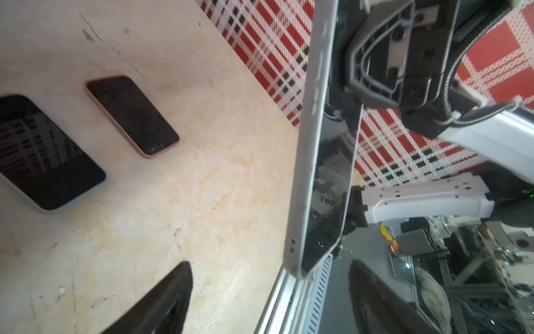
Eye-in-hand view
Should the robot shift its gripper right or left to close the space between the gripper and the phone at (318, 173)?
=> right
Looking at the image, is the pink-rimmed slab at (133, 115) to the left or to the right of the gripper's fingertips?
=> left
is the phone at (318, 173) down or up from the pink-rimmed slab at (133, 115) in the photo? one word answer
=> down
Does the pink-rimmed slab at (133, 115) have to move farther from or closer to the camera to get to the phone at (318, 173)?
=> closer
